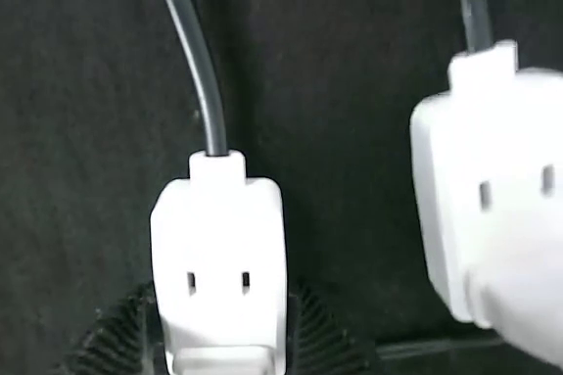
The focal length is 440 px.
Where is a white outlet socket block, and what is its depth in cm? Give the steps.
Position in the image: (217, 227)
Endpoints: (211, 158), (225, 345)
Size in the image = √((225 − 211)² + (345 − 158)²) = 188 px
Physical size ≈ 4.4 cm
Depth = focal length × physical size ÷ size in the image = 440 × 4.4 ÷ 188 = 10.3 cm
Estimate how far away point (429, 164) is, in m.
0.093
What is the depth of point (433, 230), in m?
0.100
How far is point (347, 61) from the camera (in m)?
0.098
